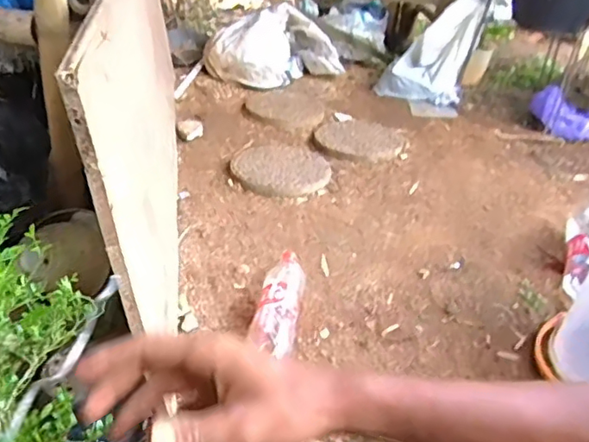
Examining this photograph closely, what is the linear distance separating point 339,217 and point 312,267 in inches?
9.10

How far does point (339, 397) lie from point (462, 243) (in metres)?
1.22

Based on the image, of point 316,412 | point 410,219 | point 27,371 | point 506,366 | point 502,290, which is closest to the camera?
point 316,412

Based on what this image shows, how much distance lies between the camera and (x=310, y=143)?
6.457 ft

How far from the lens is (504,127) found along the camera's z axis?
7.689ft

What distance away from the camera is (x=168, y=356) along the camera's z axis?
33.8 centimetres

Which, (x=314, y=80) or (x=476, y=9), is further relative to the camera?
(x=314, y=80)

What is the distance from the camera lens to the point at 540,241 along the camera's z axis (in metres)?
1.53

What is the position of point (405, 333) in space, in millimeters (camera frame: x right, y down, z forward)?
(233, 236, 1220)

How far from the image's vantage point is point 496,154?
202.1cm

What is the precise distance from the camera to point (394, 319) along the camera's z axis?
1254 mm

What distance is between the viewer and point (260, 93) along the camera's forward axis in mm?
2336

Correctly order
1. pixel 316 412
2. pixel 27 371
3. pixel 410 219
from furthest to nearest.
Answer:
pixel 410 219 → pixel 27 371 → pixel 316 412

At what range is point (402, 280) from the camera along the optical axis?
1.34 meters

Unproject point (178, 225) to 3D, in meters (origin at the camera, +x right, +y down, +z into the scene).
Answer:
(-0.298, 0.012, 1.464)

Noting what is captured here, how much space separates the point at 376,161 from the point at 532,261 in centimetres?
61.5

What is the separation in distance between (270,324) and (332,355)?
143 millimetres

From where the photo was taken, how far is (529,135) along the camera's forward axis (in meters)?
2.21

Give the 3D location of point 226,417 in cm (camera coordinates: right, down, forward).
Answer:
(-3.7, 10.7, 31.4)

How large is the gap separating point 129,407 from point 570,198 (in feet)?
5.76

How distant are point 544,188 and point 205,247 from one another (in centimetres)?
111.6

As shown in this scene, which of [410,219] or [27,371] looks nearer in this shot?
[27,371]

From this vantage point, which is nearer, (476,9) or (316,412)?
(316,412)
